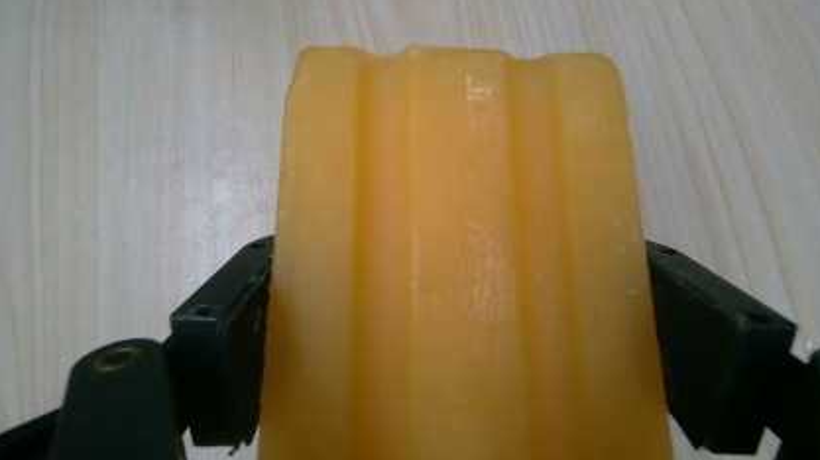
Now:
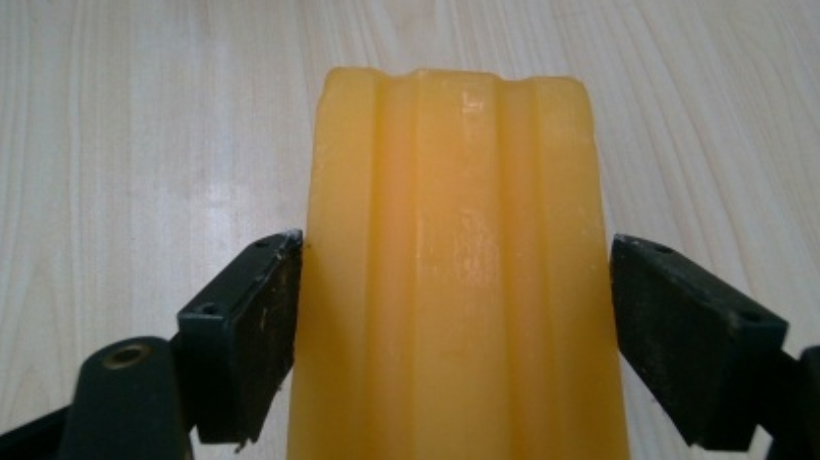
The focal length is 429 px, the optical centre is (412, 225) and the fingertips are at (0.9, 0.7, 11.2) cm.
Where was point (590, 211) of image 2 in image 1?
[627, 221]
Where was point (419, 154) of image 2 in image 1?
[408, 152]
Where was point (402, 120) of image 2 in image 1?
[388, 112]
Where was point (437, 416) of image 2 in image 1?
out of view
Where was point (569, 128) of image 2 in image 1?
[598, 117]
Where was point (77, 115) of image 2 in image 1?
[39, 99]
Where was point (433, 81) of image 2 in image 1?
[429, 62]
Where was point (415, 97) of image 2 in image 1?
[407, 82]
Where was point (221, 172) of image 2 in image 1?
[196, 164]
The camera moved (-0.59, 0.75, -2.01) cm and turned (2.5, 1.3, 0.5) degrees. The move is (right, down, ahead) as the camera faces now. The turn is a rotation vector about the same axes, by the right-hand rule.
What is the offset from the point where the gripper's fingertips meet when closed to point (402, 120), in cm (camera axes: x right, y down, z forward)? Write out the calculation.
Same point in image 1: (388, 112)
Lens distortion: small
With the camera's turn undone = (388, 112) rotated by (-2.5, -1.3, -0.5) degrees = (378, 132)
Parallax in x = 378 - 402 = -24 px
Pixels from centre = 378 - 412 = -34 px
Depth = (focal length × move right - pixels from centre × move ahead) / parallax = (429 × (-0.59) - (-34) × (-2.01)) / (-24) = (-253.11 - 68.34) / (-24) = -321.45 / (-24) = 13.4 cm
Right of the camera = (x - centre x) × depth / focal length = (402 - 412) × 13.4 / 429 = -0.3 cm
Down from the camera = (y - centre y) × depth / focal length = (120 - 225) × 13.4 / 429 = -3.3 cm
From the fingertips = (right, down, depth) - fingertips = (-0.3, -3.3, 13.4) - (0.9, 0.7, 11.2) = (-1.2, -4.0, 2.2) cm
Between the fingers? no
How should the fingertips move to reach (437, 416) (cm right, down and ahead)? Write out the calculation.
Same point in image 1: out of view, so can't triangulate
Depth ≈ 10.2 cm
Right of the camera = (x - centre x) × depth / focal length = (437 - 412) × 10.2 / 429 = 0.6 cm
Down from the camera = (y - centre y) × depth / focal length = (416 - 225) × 10.2 / 429 = 4.5 cm
From the fingertips = (right, down, depth) - fingertips = (0.6, 4.5, 10.2) - (0.9, 0.7, 11.2) = (-0.3, 3.8, -1.0) cm
Between the fingers? no
